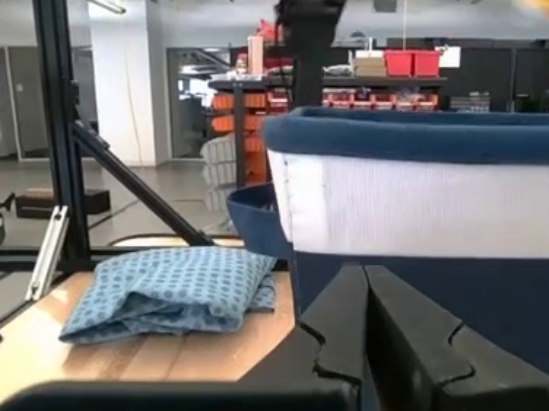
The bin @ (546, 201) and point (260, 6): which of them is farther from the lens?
point (260, 6)
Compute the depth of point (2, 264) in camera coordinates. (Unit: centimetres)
79.9
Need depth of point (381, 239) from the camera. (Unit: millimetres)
137
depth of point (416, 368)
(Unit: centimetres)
6.4
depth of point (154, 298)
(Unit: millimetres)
529
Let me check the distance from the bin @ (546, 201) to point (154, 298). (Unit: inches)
18.2
